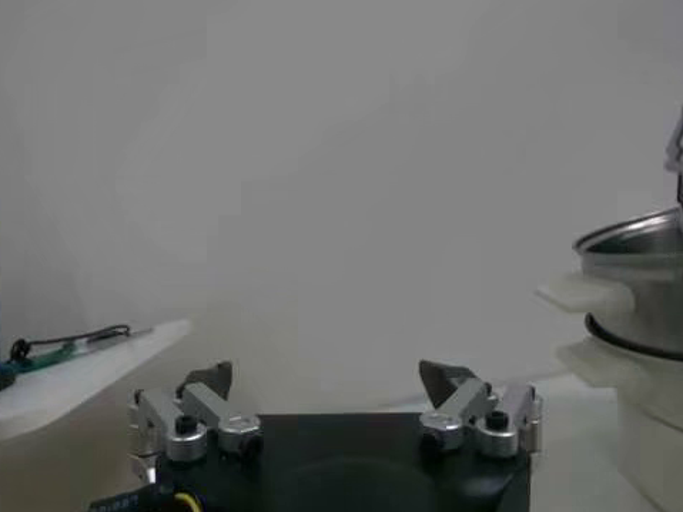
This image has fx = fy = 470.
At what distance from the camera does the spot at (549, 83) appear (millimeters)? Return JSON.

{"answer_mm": 683}

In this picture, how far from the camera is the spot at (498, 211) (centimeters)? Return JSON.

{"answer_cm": 70.3}

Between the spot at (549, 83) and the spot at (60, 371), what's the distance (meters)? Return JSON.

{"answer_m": 0.724}

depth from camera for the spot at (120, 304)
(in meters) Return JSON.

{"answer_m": 0.769}

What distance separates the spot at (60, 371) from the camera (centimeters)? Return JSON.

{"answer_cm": 47.9}

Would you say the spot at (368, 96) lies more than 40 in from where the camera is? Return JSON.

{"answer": false}

